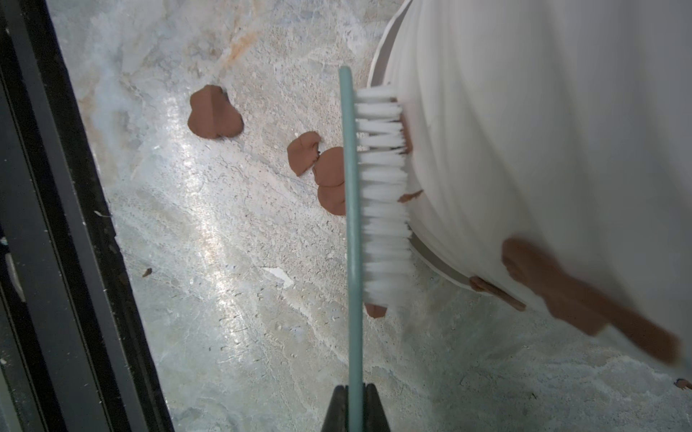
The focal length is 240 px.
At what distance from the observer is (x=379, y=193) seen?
0.088 metres

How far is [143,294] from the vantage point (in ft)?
0.484

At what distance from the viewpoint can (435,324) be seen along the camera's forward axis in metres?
0.187

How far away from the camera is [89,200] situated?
139 millimetres

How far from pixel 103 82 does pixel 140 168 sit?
0.146 ft

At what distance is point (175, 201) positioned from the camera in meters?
0.144

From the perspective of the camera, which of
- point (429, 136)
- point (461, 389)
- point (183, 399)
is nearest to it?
point (429, 136)

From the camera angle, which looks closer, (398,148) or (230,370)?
(398,148)

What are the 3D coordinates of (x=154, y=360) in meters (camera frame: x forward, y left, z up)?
(0.154, 0.123, -0.087)

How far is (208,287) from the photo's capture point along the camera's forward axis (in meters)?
0.154

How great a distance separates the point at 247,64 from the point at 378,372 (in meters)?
0.215

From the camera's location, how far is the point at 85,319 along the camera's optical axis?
0.145 m

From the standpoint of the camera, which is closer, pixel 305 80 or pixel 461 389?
pixel 305 80

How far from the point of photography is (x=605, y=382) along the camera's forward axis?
23.0 centimetres

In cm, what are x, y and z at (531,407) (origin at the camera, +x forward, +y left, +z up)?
(21.8, -16.6, -16.2)

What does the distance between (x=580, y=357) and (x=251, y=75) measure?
0.340 metres

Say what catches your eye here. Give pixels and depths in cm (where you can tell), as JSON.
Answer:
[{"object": "ceramic pot", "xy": [524, 131]}, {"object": "brush", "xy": [354, 224], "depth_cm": 8.0}]

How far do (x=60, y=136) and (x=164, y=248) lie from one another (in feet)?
0.250
